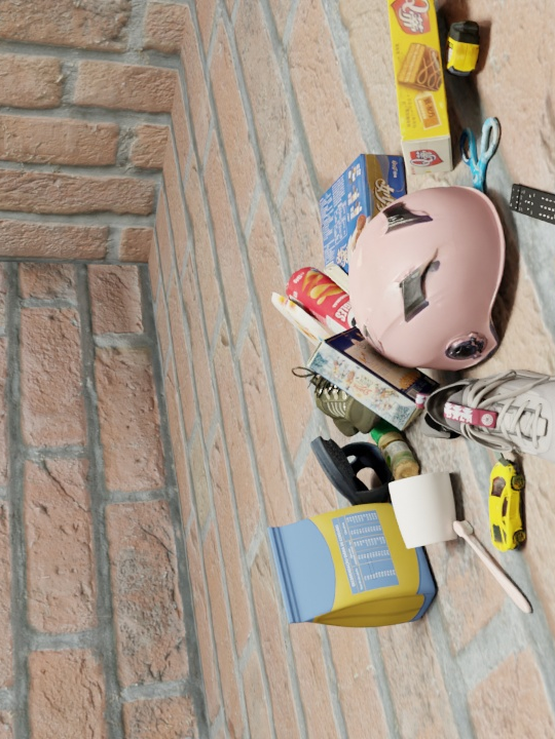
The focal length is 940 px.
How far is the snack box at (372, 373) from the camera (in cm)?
120.3
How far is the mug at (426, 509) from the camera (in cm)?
125.2
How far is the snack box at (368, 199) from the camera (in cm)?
144.9
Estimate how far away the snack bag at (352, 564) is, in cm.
133.1
